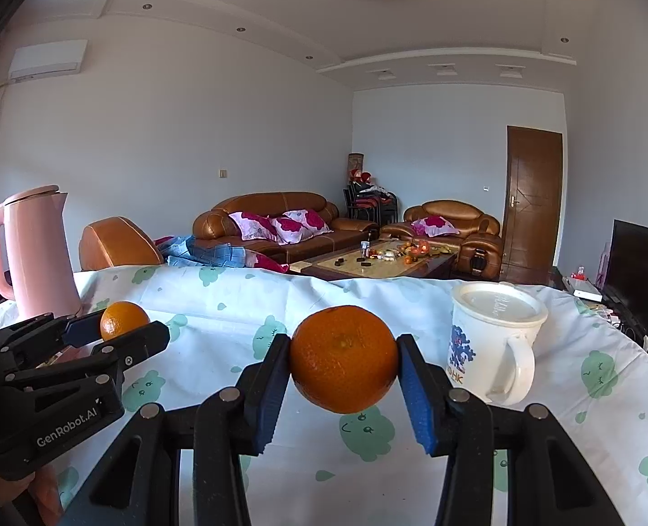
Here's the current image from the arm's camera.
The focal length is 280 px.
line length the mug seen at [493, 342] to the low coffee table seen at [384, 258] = 68.8 inches
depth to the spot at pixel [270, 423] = 3.0 inches
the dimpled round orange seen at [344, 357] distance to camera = 3.8 inches
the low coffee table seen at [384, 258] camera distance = 75.2 inches
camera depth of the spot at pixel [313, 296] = 14.0 inches
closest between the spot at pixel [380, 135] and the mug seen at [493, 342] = the mug seen at [493, 342]
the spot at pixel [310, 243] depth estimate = 106.1 inches
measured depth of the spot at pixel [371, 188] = 159.5 inches
